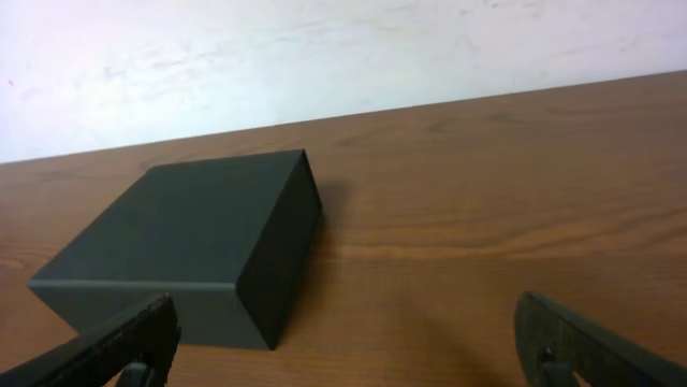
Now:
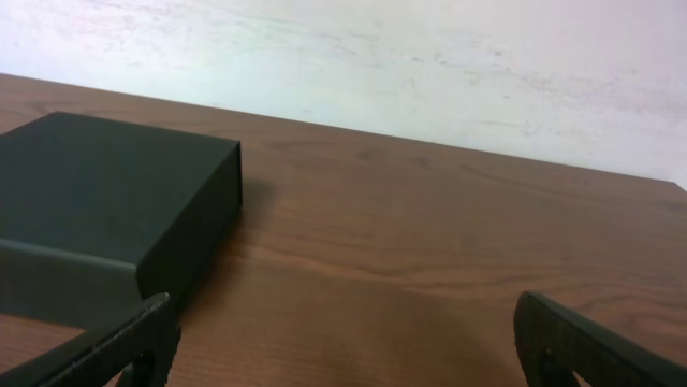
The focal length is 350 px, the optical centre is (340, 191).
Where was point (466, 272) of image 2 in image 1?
[576, 225]
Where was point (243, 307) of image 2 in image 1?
[342, 305]
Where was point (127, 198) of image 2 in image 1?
[217, 226]
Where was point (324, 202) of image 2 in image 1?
[401, 187]
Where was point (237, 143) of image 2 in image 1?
[302, 151]
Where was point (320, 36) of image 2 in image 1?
[358, 23]
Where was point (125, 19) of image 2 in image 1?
[188, 71]
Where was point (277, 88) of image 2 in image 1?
[331, 88]
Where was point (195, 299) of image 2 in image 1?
[298, 305]
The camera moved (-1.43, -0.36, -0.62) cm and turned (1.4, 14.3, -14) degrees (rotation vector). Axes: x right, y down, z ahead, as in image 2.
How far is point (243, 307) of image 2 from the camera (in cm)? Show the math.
Match in image 1: (342, 305)
Lens distortion: small
Corrected for the turn = (342, 305) rotated by (-1.4, -14.3, 14) degrees = (223, 305)
Shift in x = 223 - 243 = -20 px
Pixels from centre = 223 - 340 = -117 px
Depth = (focal length * move right - pixels from centre * move ahead) / shift = (350 * (-1.43) - (-117) * (-0.62)) / (-20) = (-500.5 - 72.54) / (-20) = -573.04 / (-20) = 28.7 cm
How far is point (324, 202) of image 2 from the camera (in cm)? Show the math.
Match in image 1: (401, 187)
Lens distortion: small
Corrected for the turn = (401, 187) rotated by (-1.4, -14.3, 14) degrees = (312, 200)
Shift in x = 312 - 324 = -12 px
Pixels from centre = 312 - 340 = -28 px
Depth = (focal length * move right - pixels from centre * move ahead) / shift = (350 * (-1.43) - (-28) * (-0.62)) / (-12) = (-500.5 - 17.36) / (-12) = -517.86 / (-12) = 43.2 cm
